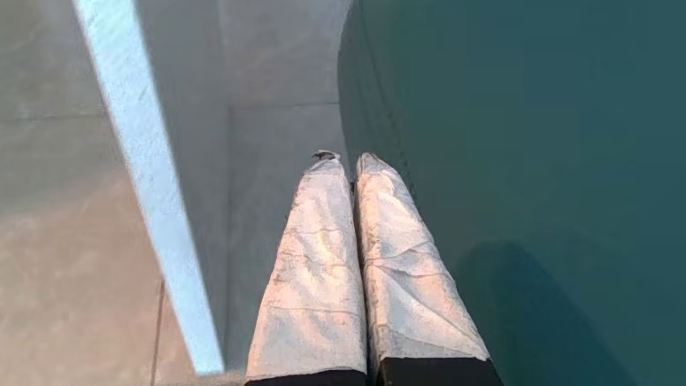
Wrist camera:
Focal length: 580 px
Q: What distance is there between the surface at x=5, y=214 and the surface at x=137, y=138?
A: About 65 cm.
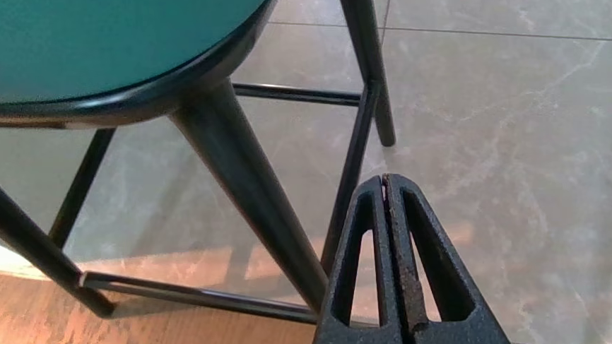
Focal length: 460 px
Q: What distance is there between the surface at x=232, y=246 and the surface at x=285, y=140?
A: About 22 cm.
